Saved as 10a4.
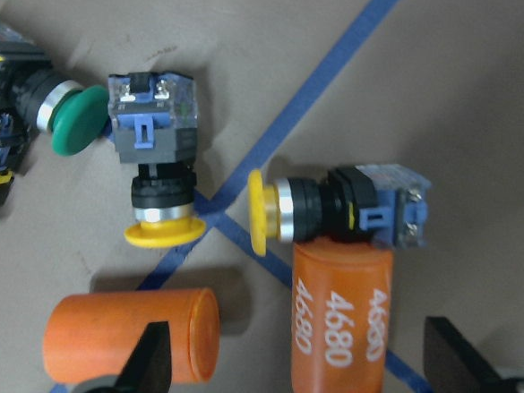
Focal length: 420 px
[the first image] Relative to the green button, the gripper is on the right.
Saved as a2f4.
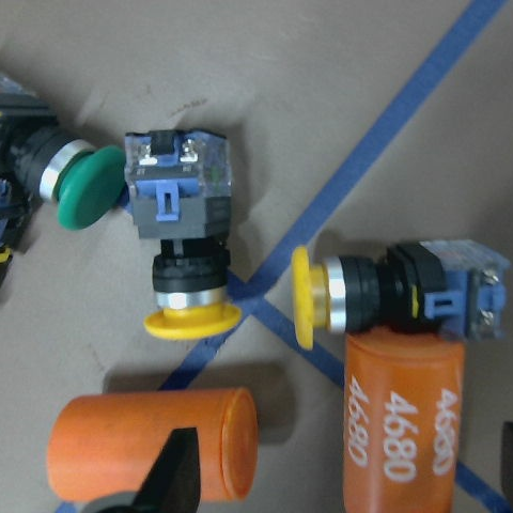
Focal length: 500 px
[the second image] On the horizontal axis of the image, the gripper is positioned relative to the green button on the right.
